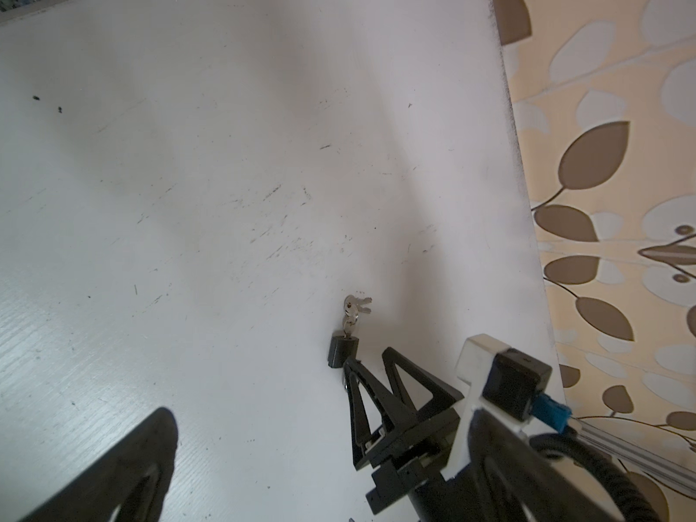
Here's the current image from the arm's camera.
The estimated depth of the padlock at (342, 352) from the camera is 29.7 cm.
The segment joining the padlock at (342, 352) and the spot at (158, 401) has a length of 16.4 cm.
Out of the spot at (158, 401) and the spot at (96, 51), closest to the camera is the spot at (96, 51).
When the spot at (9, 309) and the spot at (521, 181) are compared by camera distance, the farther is the spot at (521, 181).
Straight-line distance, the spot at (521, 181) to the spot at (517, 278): 16.1 cm.
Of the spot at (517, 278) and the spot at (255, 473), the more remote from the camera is the spot at (517, 278).
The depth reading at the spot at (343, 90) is 27.8 cm.
